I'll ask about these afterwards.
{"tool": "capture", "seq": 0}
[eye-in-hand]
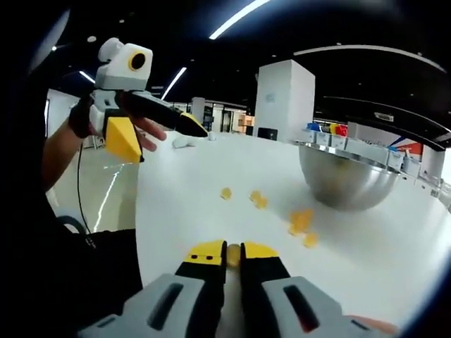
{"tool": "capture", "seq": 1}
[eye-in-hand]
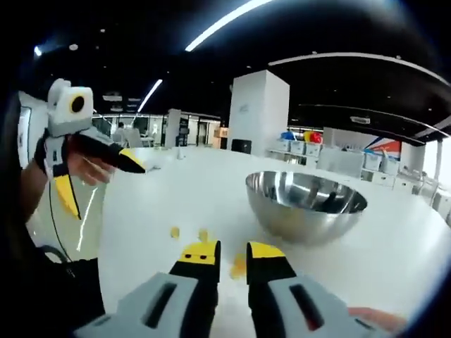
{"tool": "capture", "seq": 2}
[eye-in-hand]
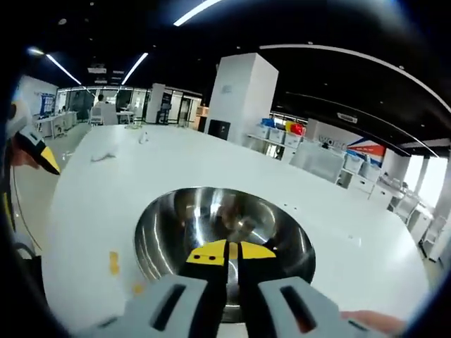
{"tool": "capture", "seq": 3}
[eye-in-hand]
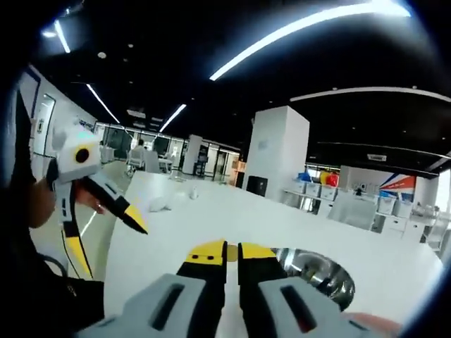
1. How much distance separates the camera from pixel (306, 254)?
Approximately 0.8 ft
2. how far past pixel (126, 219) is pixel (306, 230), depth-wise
Approximately 1.5 ft
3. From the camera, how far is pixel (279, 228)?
Approximately 2.1 ft
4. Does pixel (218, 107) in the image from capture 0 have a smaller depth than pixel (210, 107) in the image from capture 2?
No
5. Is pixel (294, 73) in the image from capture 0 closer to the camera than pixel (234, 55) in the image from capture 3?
No
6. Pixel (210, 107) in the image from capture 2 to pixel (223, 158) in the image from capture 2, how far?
Approximately 9.6 ft
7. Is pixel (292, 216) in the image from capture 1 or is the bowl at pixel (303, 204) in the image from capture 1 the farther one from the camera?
The bowl at pixel (303, 204) in the image from capture 1
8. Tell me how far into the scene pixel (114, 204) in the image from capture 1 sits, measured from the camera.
Approximately 0.8 ft
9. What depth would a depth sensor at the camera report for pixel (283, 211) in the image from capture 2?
Approximately 0.7 ft
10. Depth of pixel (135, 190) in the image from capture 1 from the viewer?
Approximately 1.1 ft
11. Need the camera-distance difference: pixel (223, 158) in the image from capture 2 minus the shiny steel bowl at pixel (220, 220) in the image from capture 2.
Approximately 1.8 ft
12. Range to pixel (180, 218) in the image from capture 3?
Approximately 1.8 ft
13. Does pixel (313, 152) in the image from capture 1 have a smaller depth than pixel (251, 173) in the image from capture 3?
Yes
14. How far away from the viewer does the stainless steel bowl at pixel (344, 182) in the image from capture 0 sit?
Approximately 0.5 ft
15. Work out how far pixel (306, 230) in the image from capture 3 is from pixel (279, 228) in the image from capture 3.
Approximately 0.5 ft
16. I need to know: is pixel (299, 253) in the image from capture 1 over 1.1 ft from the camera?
No
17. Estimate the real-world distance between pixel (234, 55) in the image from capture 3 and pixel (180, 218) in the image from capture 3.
Approximately 7.5 ft
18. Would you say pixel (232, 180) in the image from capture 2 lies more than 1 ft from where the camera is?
Yes
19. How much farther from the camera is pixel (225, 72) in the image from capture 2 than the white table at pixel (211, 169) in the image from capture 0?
8.3 ft
